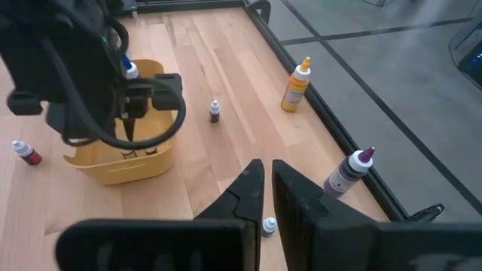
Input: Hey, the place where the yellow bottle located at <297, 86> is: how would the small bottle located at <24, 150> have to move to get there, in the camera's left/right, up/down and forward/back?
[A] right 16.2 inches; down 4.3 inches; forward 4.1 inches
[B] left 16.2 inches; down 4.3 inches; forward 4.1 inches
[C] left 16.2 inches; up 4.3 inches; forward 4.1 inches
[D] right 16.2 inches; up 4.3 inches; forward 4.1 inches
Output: [D] right 16.2 inches; up 4.3 inches; forward 4.1 inches
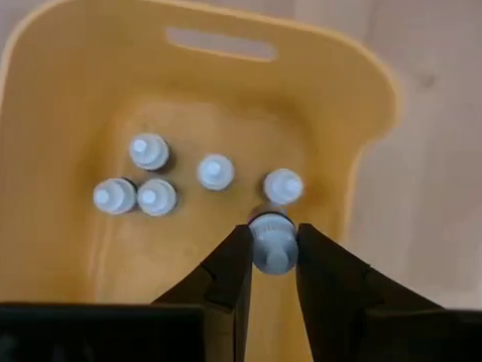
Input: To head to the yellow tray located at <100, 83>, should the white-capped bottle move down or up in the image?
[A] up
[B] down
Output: [A] up
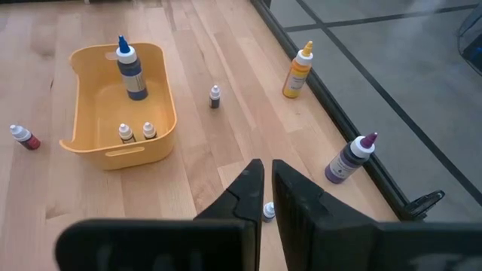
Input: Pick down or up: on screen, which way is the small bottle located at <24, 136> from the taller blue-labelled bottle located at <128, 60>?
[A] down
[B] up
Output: [A] down
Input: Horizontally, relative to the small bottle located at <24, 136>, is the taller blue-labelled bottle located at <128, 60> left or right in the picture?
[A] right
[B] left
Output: [A] right
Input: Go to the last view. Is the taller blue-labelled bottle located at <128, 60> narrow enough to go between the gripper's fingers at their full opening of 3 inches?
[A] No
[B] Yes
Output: [B] Yes
